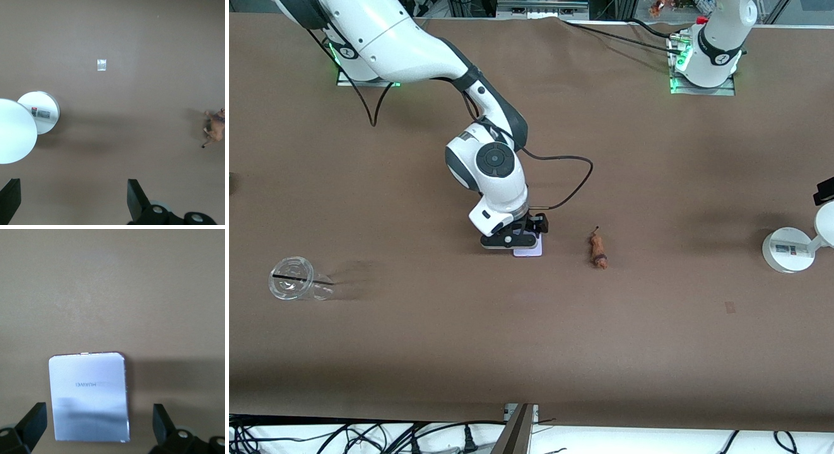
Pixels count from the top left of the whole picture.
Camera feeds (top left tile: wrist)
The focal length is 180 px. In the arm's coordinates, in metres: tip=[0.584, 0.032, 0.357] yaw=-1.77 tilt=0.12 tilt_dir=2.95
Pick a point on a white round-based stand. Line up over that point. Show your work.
White round-based stand: at (0, 130)
Where the gripper would land: (82, 110)
Offset right in the picture ≈ -0.133 m
Offset up in the picture ≈ 0.010 m (measured in the arm's xy plane; from this camera angle, the point appears below the landing spot)
Picture right, in the arm's axes = (cos(yaw), sin(yaw)) = (cos(-1.77), sin(-1.77)) = (-0.198, -0.980)
Picture up, in the arm's axes = (-sin(yaw), cos(yaw)) = (0.980, -0.198)
Move = offset right × picture right + offset up × picture up = -0.133 × (-0.198, -0.980) + 0.010 × (0.980, -0.198) = (0.036, 0.128) m
New position = tip + move = (0.584, 0.032) + (0.036, 0.128) = (0.620, 0.160) m
Length of the move = √(0.036² + 0.128²) = 0.133 m
Lined up already (within 0.02 m)? 0.133 ≥ 0.02, so no
